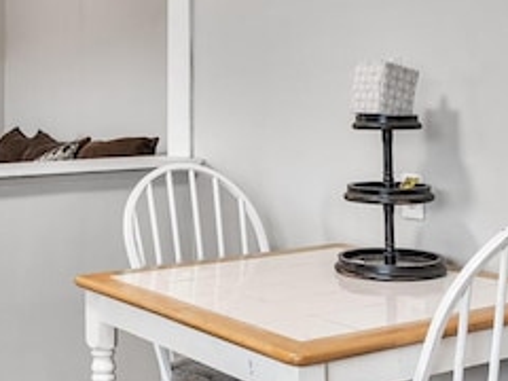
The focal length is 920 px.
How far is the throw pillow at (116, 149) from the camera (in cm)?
403.5
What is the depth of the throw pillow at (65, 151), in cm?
473.8
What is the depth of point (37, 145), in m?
5.670
